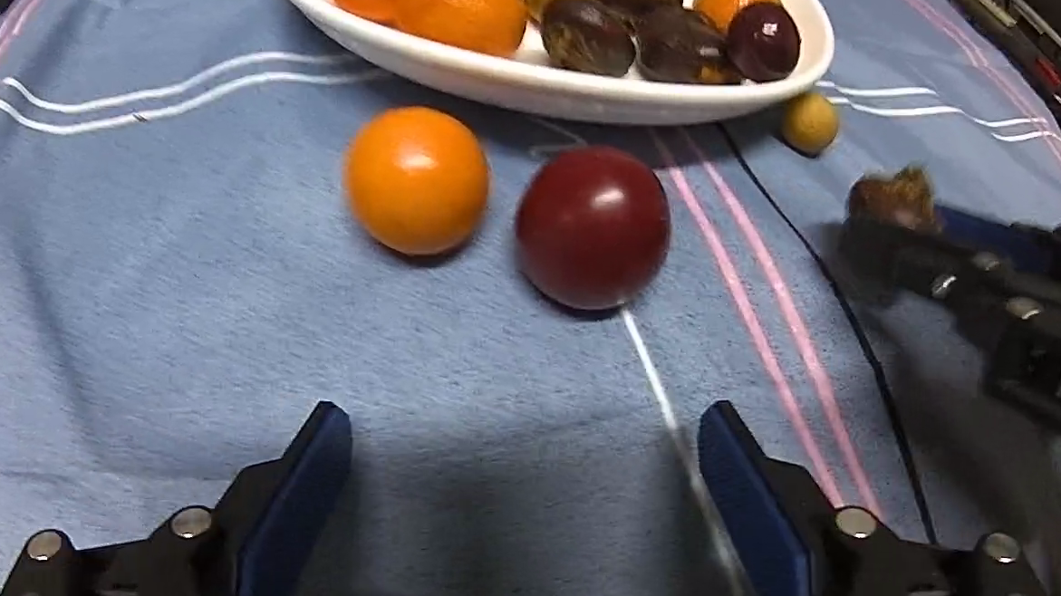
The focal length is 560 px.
Which of the small yellow fruit at (809, 122) or the dark red plum leaves more empty space between itself and the bottom of the image?

the small yellow fruit

Treating the image as a 2D array with row 0 at the bottom, is the dark red plum in a lower-numbered row than the small yellow fruit at (809, 122)?

yes

In a camera frame with z pointing forward, is the z-offset from the small yellow fruit at (809, 122) to the dark red plum positive or negative?

negative

If the camera's near clipping plane were pushed steadily outward, which of the small yellow fruit at (809, 122) or the dark red plum would get clipped first?

the dark red plum

If this image were rotated a full 360 degrees, on which side of the dark red plum would the small yellow fruit at (809, 122) be, right or left?

right

Which vertical edge of the frame is not the closest one to the small yellow fruit at (809, 122), left or right?

left

